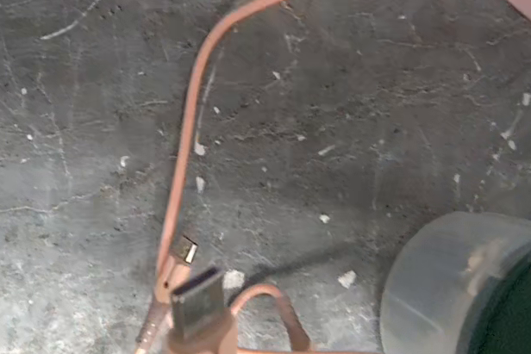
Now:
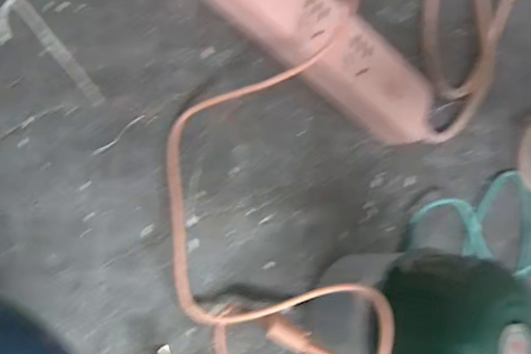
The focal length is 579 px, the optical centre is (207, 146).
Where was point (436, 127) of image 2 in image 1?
out of view
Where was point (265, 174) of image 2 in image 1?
[331, 82]
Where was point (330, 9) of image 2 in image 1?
out of view
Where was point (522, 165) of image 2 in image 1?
out of view
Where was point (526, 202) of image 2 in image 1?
out of view
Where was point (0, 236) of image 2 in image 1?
out of view
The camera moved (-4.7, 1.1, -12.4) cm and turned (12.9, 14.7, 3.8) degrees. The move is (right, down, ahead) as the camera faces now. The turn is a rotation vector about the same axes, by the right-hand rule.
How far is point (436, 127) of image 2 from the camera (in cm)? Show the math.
Match in image 1: out of view, so can't triangulate
Depth by eye ≈ 45.1 cm
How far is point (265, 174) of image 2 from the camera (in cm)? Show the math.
Match in image 1: (331, 82)
Lens distortion: small
With the camera's turn undone = (331, 82) rotated by (-12.9, -14.7, -3.8) degrees = (180, 210)
Parallax in x = 180 - 265 = -85 px
Pixels from centre = 180 - 207 = -27 px
Depth = (focal length * move right - pixels from centre * move ahead) / parallax = (579 * (-4.7) - (-27) * (-12.4)) / (-85) = (-2721.3 - 334.8) / (-85) = -3056.1 / (-85) = 36.0 cm
